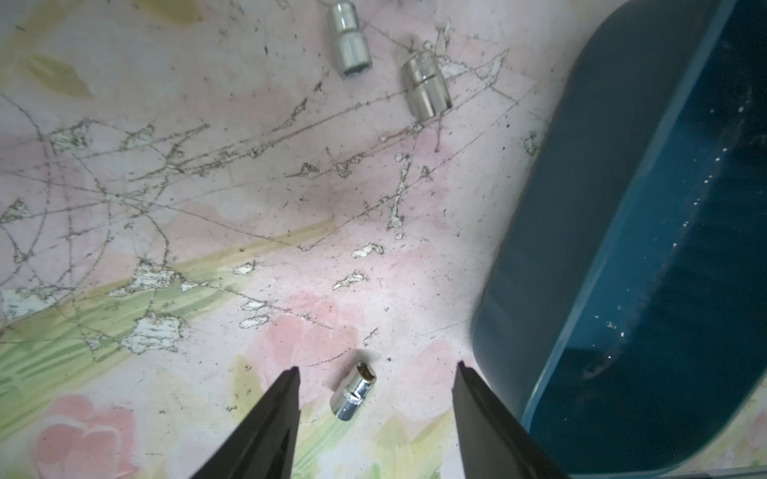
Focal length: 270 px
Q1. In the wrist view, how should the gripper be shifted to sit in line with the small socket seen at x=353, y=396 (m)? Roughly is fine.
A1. left 0.02, down 0.07

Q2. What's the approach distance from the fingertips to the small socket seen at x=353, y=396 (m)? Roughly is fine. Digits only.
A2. 0.04

